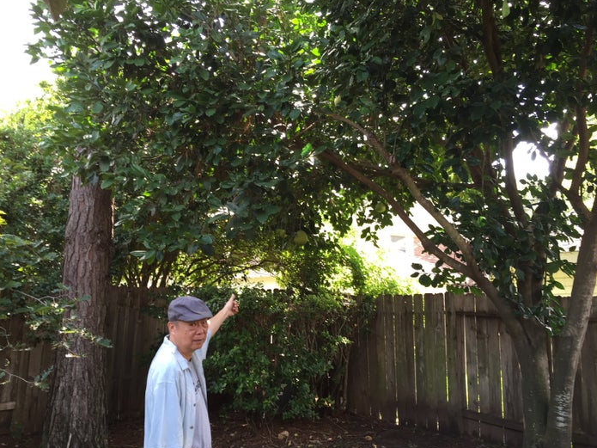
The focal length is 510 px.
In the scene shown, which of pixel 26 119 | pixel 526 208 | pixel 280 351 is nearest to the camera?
pixel 526 208

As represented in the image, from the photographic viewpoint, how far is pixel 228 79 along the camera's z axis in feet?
15.1

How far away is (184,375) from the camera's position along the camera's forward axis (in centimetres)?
259

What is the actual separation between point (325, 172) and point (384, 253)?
4786mm

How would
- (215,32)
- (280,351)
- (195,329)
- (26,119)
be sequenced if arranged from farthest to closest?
(26,119)
(280,351)
(215,32)
(195,329)

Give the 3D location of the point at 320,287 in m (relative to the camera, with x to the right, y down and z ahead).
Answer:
(0.33, 0.95, 7.63)

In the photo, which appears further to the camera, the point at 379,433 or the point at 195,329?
the point at 379,433

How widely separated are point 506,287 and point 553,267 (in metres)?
0.43

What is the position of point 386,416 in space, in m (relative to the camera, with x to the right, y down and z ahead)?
(1.26, 2.77, 7.34)

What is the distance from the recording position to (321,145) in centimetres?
460

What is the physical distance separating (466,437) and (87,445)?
4412 millimetres

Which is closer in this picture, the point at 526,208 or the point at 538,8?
the point at 538,8

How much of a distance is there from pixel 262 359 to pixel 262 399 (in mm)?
644

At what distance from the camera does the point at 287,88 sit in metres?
4.20

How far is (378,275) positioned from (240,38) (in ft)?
18.3

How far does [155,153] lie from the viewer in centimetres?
510

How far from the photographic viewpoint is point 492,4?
4704mm

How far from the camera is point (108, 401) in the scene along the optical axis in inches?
281

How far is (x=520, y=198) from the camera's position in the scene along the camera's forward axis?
489 centimetres

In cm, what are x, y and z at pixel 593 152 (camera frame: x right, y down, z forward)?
(280, -68, 484)

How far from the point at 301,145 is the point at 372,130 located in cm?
77

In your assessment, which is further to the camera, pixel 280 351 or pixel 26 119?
pixel 26 119

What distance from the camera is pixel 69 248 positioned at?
5.77m
